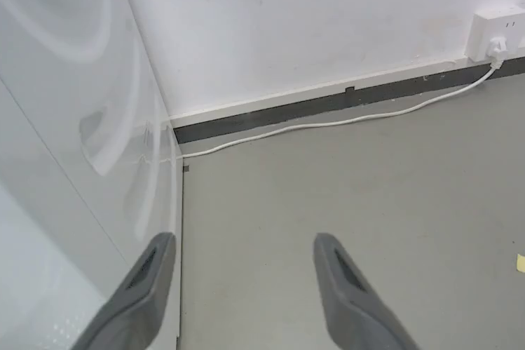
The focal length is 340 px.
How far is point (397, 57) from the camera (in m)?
0.70
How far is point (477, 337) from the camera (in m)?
0.42
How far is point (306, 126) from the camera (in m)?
0.76
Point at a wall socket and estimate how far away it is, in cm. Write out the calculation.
Location: (500, 22)
Edge pixels: (471, 27), (520, 39)
Apparent size = sqrt((520 - 471)^2 + (39 - 27)^2) = 50 px
Physical size ≈ 10.4 cm
Distance = focal length * physical size / apparent size = 340 * 10.4 / 50 = 70.7 cm
